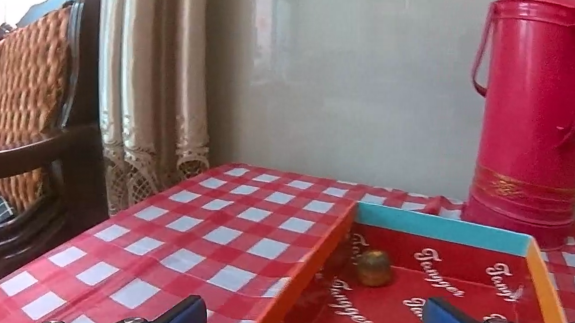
Query: Does the dark brown fruit near (375, 272) come in narrower than 12 mm?
Result: No.
Query: In which horizontal direction must the dark brown fruit near (375, 272) be translated to be centred in the frame?
Result: Left.
